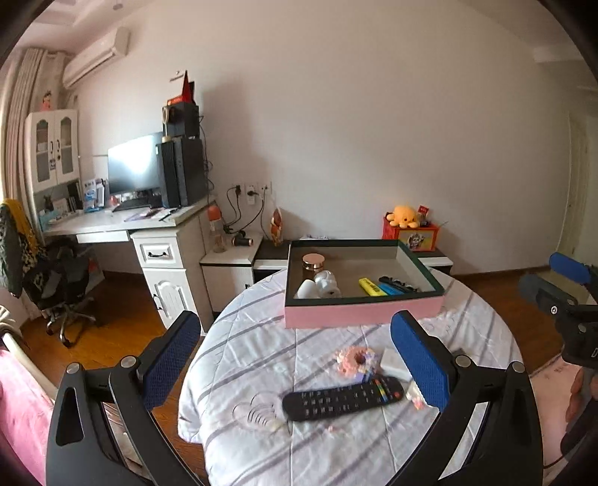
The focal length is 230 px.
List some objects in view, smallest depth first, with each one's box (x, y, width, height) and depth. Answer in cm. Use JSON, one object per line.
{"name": "black remote control", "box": [282, 375, 122, 46], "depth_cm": 21.2}
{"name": "pink scrunchie", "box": [337, 346, 39, 32], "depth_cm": 26.1}
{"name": "yellow highlighter", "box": [358, 277, 30, 19], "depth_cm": 41.1}
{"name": "jar with copper lid", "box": [302, 253, 23, 27], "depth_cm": 44.4}
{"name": "pink box", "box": [284, 240, 160, 88], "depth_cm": 55.2}
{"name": "black computer tower", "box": [157, 137, 50, 70], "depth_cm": 104.6}
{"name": "computer monitor", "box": [108, 132, 55, 63], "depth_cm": 116.9}
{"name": "orange plush toy", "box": [386, 206, 33, 23], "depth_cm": 121.1}
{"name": "plastic bottle", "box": [207, 205, 20, 48], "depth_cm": 121.3}
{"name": "red box", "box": [382, 217, 58, 35], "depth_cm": 123.7}

